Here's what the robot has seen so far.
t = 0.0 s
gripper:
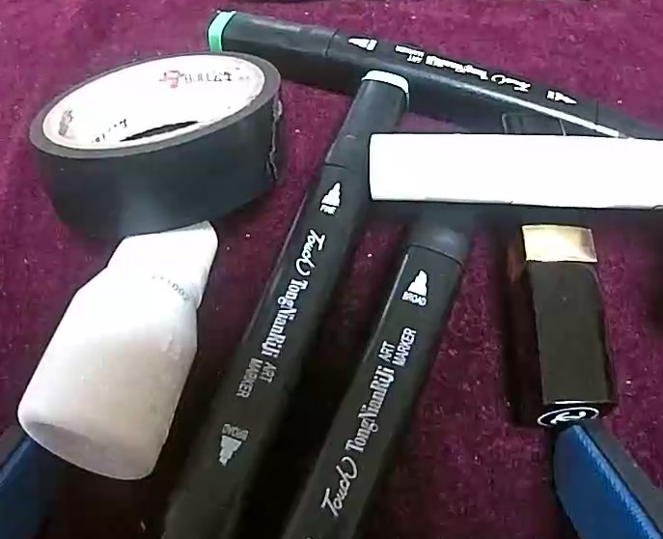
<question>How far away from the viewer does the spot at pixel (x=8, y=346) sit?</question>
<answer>The spot at pixel (x=8, y=346) appears at a camera distance of 11.8 cm.</answer>
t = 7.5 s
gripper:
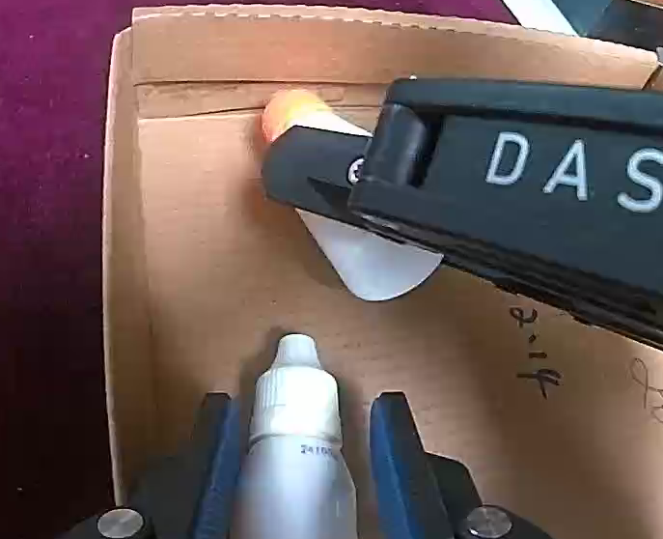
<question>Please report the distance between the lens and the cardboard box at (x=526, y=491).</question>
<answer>Looking through the camera, the cardboard box at (x=526, y=491) is about 14.7 cm away.</answer>
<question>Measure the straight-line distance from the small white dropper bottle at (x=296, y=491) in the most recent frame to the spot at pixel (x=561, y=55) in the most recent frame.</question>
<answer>The direct distance between the small white dropper bottle at (x=296, y=491) in the most recent frame and the spot at pixel (x=561, y=55) in the most recent frame works out to 17.2 cm.</answer>
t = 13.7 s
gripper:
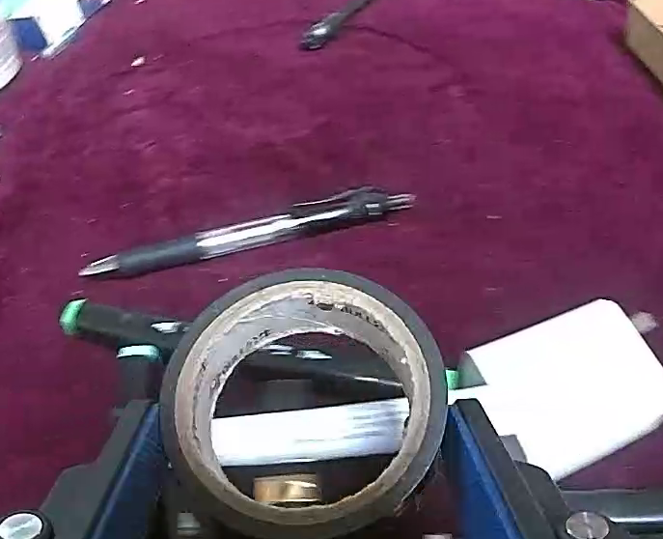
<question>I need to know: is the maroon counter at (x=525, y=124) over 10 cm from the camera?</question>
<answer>yes</answer>
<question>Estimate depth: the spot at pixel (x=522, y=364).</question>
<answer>The distance between the lens and the spot at pixel (x=522, y=364) is 17.4 cm.</answer>
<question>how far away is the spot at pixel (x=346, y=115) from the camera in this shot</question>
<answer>The spot at pixel (x=346, y=115) sits 31.1 cm from the camera.</answer>
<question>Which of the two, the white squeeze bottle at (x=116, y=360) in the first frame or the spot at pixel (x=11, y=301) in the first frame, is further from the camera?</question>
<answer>Of the pair the white squeeze bottle at (x=116, y=360) in the first frame and the spot at pixel (x=11, y=301) in the first frame, the one farther out is the spot at pixel (x=11, y=301) in the first frame.</answer>
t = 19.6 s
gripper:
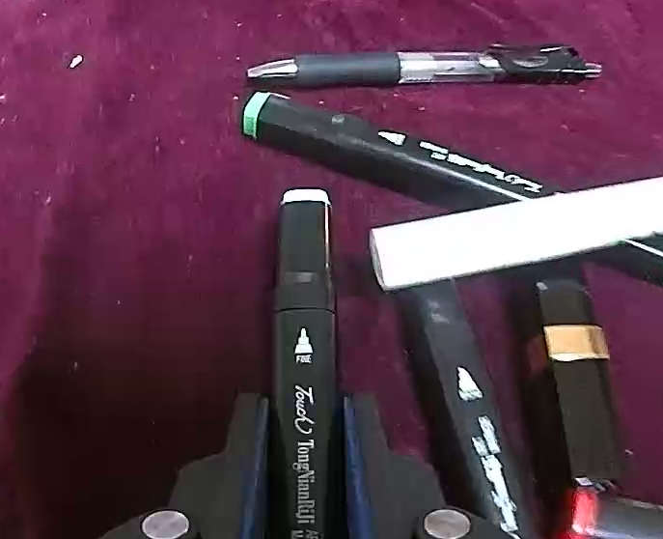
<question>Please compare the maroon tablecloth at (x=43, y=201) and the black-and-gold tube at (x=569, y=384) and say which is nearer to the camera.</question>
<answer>Comparing the maroon tablecloth at (x=43, y=201) with the black-and-gold tube at (x=569, y=384), the nearer to the camera is the black-and-gold tube.</answer>
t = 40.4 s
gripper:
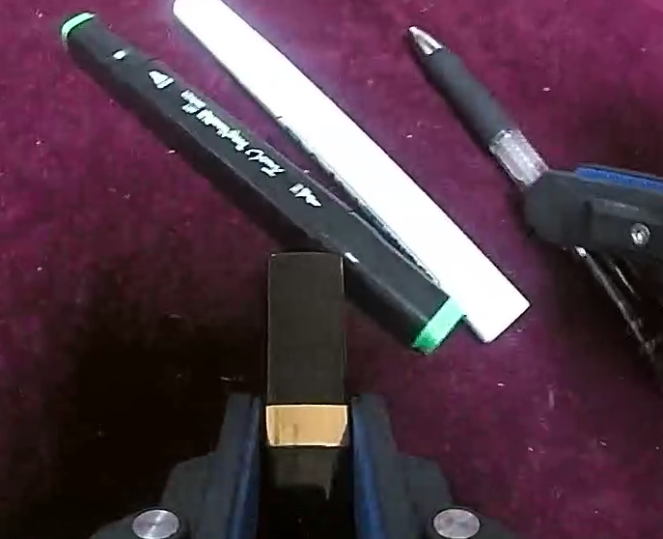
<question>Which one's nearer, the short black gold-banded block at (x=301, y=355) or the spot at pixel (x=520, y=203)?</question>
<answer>Of the short black gold-banded block at (x=301, y=355) and the spot at pixel (x=520, y=203), the camera is closer to the short black gold-banded block at (x=301, y=355).</answer>
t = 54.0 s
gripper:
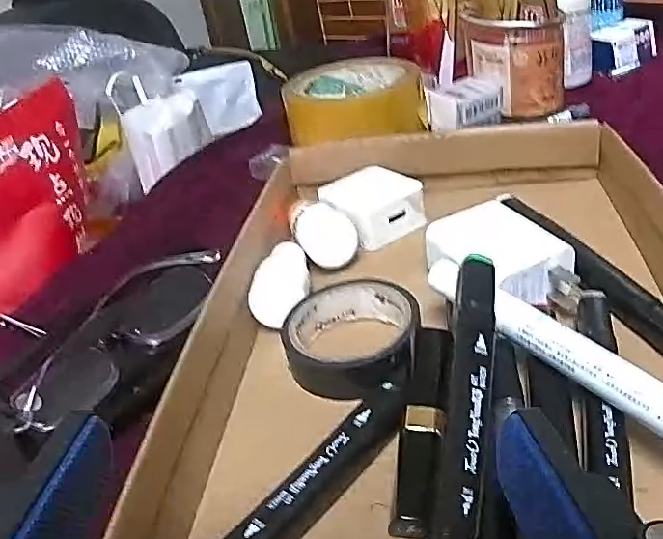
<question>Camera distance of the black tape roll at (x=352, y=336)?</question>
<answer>The distance between the lens and the black tape roll at (x=352, y=336) is 26.0 cm.</answer>
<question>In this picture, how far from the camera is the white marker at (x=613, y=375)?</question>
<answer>The distance from the camera to the white marker at (x=613, y=375) comes out to 17.6 cm.</answer>
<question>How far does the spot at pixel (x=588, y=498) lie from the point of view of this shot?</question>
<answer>The range from the camera to the spot at pixel (x=588, y=498) is 8.2 cm.</answer>
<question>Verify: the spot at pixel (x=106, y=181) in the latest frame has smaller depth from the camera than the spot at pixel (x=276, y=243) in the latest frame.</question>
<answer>no</answer>
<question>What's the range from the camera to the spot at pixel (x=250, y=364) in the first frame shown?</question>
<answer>Measured from the camera, the spot at pixel (x=250, y=364) in the first frame shown is 10.6 cm away.</answer>
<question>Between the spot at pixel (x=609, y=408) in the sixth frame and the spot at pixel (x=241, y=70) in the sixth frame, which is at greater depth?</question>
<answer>For the spot at pixel (x=609, y=408) in the sixth frame versus the spot at pixel (x=241, y=70) in the sixth frame, the deeper object is the spot at pixel (x=241, y=70) in the sixth frame.</answer>
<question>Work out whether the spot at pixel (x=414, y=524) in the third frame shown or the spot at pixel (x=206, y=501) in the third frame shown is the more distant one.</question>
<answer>Comparing the spot at pixel (x=206, y=501) in the third frame shown and the spot at pixel (x=414, y=524) in the third frame shown, the more distant object is the spot at pixel (x=414, y=524) in the third frame shown.</answer>
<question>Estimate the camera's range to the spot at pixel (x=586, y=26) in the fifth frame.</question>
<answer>From where the picture was taken, the spot at pixel (x=586, y=26) in the fifth frame is about 22.3 cm away.</answer>
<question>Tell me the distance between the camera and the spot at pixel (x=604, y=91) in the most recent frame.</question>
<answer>Measured from the camera, the spot at pixel (x=604, y=91) in the most recent frame is 47.1 cm away.</answer>
